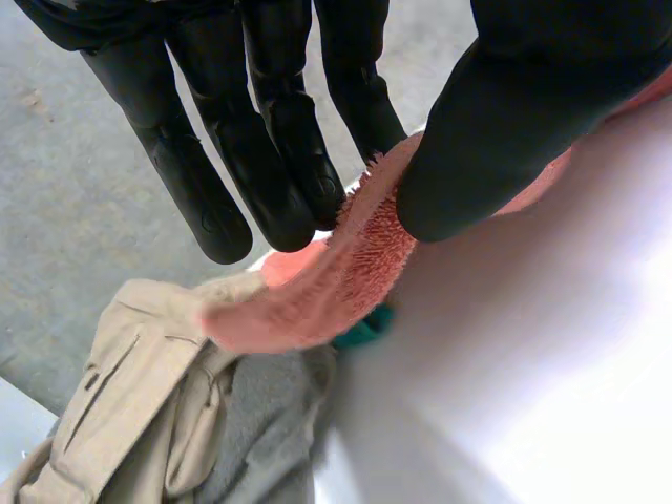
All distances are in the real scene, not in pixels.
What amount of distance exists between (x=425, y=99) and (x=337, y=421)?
2.372 feet

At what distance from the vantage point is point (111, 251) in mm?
679

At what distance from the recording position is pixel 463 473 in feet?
0.878

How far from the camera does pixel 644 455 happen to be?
22.6cm

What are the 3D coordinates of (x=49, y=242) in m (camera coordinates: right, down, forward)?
(-0.449, -0.021, 0.639)

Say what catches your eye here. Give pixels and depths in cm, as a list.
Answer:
- beige garment [137,389]: 30.0 cm

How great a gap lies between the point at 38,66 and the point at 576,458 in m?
0.772

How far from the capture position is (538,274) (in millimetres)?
352

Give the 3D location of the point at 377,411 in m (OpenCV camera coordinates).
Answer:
(0.033, 0.129, 0.340)

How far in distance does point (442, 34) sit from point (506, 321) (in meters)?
0.728

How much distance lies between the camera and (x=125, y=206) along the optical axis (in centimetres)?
67.3

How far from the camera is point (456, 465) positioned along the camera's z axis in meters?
0.274

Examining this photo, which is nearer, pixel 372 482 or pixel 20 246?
pixel 372 482

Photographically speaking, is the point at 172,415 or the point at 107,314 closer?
the point at 172,415

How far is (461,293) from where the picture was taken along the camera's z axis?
0.389m

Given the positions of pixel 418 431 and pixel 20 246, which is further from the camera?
pixel 20 246

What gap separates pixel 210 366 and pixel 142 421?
0.197 ft

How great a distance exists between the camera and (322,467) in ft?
1.062
